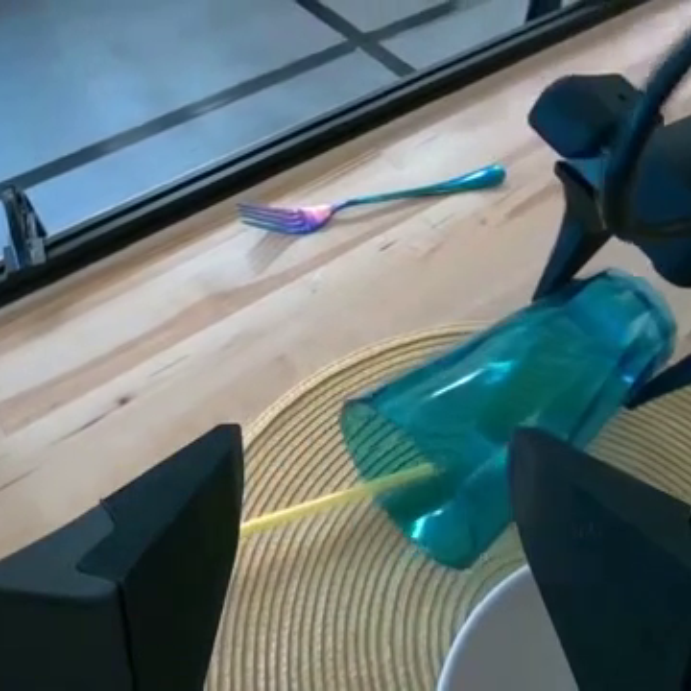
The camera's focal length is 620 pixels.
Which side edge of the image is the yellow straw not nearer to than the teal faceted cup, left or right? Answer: right
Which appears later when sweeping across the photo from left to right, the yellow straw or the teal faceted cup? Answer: the teal faceted cup
